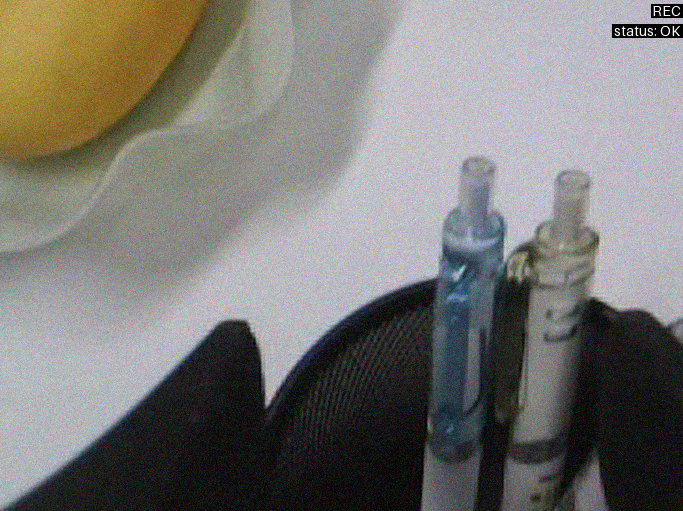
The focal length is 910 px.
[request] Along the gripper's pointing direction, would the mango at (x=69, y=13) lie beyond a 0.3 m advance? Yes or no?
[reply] No.
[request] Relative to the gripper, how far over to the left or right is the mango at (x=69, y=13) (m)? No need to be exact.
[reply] Left: 0.11 m.
